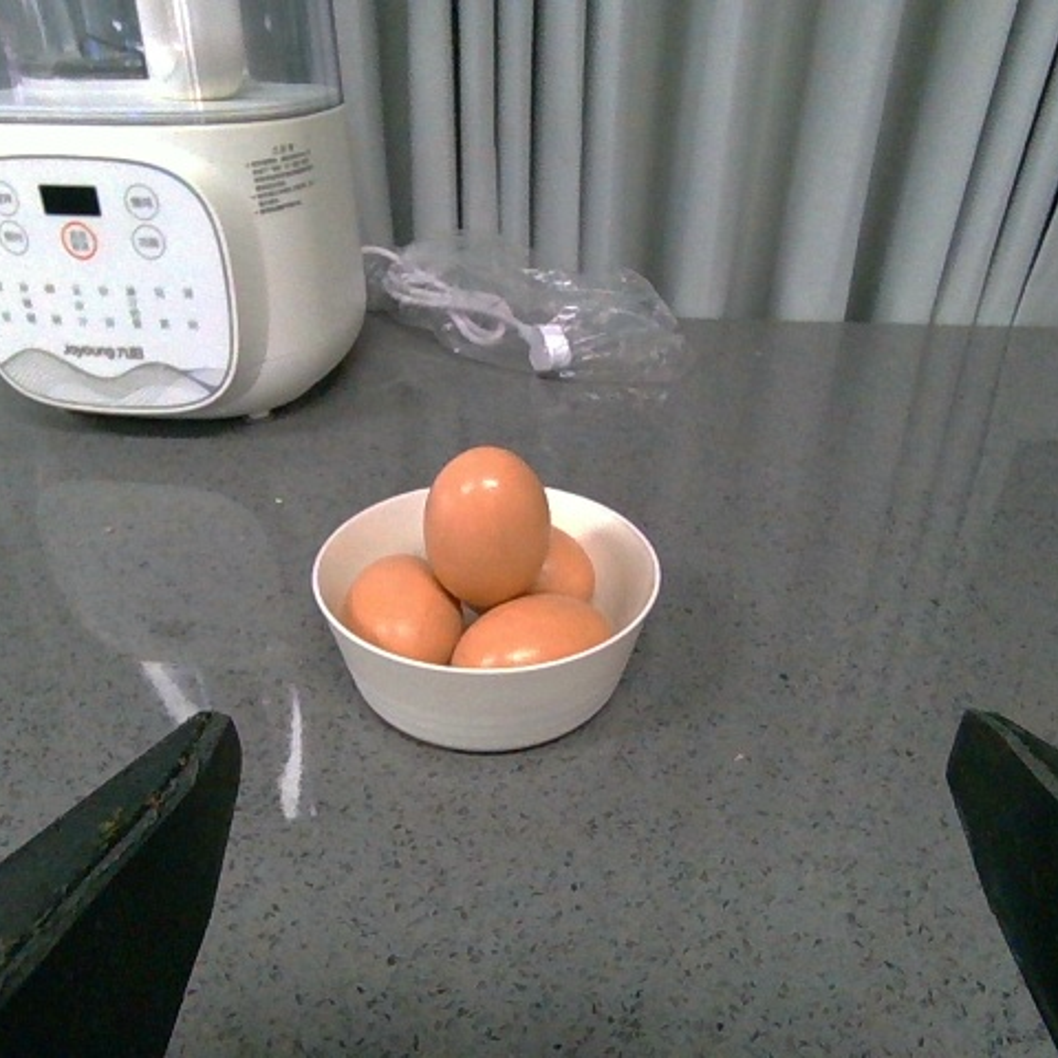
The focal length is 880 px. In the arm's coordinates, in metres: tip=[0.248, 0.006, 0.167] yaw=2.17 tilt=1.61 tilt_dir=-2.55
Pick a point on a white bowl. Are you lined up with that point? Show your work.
White bowl: pixel (488, 708)
Where the gripper would land, going straight down: below the picture
Offset right in the picture: about -0.015 m
Offset up in the picture: about 0.134 m
Picture right, in the arm's axes = (cos(yaw), sin(yaw)) = (cos(2.17), sin(2.17)) = (-0.564, 0.826)
Picture up, in the arm's axes = (-sin(yaw), cos(yaw)) = (-0.826, -0.564)
Move = offset right * picture right + offset up * picture up = -0.015 * (-0.564, 0.826) + 0.134 * (-0.826, -0.564) = (-0.102, -0.088) m
New position = tip + move = (0.248, 0.006) + (-0.102, -0.088) = (0.146, -0.082) m
Distance to move = sqrt((-0.102)^2 + (-0.088)^2) = 0.135 m
Lined up (within 0.02 m)? 0.135 >= 0.02, so no
